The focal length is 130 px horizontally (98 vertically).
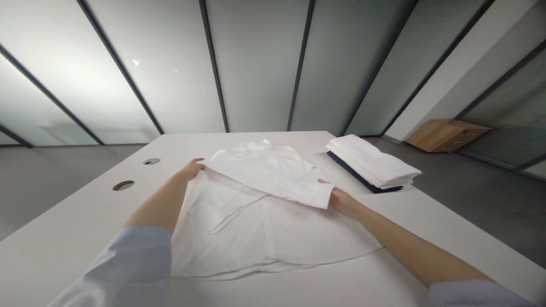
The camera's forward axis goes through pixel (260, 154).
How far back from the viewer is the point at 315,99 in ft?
6.115

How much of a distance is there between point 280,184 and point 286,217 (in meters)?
0.127

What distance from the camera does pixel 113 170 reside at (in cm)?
60.7

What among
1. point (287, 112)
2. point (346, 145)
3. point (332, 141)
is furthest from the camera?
point (287, 112)

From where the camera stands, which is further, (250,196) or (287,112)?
(287,112)

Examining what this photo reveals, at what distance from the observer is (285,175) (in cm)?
52.5

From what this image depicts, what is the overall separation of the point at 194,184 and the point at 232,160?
0.692ft

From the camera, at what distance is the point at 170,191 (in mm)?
338

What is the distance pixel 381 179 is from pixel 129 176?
0.962 metres

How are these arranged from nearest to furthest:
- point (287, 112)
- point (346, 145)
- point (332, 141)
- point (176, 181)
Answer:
point (176, 181) → point (346, 145) → point (332, 141) → point (287, 112)

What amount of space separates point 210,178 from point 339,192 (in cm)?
43.0

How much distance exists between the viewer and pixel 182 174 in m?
0.406

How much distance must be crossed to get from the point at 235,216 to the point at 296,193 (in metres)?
0.197

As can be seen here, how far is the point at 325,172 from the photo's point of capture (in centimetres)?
55.5

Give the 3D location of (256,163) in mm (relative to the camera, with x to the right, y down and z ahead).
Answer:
(-20, 55, 613)

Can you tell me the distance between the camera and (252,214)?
38.4cm

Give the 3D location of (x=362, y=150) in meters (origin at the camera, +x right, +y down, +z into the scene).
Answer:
(0.396, -0.019, 0.518)

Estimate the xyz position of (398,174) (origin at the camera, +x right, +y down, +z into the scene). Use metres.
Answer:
(0.428, 0.082, 0.413)

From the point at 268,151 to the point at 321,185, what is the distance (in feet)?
1.211

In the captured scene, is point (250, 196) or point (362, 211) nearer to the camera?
point (362, 211)

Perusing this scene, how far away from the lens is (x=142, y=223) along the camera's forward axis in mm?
251

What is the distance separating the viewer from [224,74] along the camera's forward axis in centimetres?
155.9
